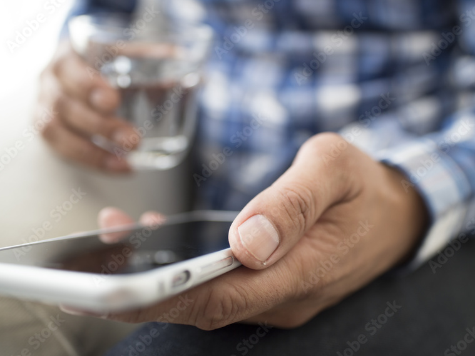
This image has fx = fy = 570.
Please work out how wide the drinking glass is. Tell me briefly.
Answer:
Something like 3.2 inches.
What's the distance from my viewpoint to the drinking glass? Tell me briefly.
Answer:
I'd say 12.7 inches.
